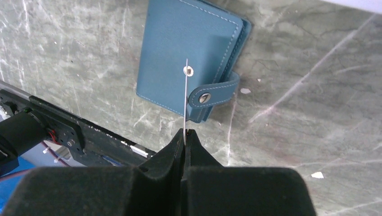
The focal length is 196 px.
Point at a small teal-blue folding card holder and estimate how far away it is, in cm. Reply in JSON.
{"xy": [180, 49], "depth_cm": 15.5}
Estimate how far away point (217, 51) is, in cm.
14.3
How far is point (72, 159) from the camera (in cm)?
40.2
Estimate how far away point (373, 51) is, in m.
0.119
